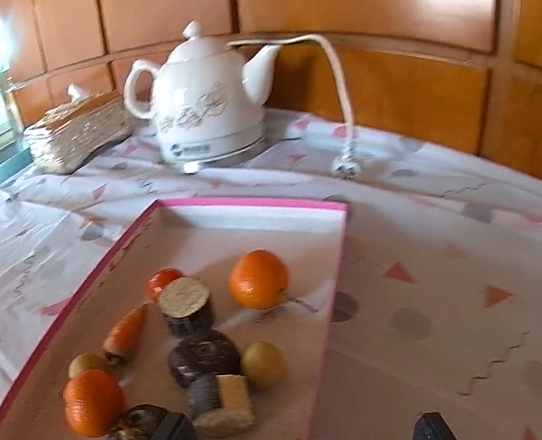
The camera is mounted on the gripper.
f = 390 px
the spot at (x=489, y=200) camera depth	14.4in.
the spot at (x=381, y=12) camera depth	16.3in.
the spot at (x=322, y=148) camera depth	20.1in.
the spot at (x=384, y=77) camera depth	17.9in.
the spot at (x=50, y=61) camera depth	35.7in.
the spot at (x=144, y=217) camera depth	13.7in.
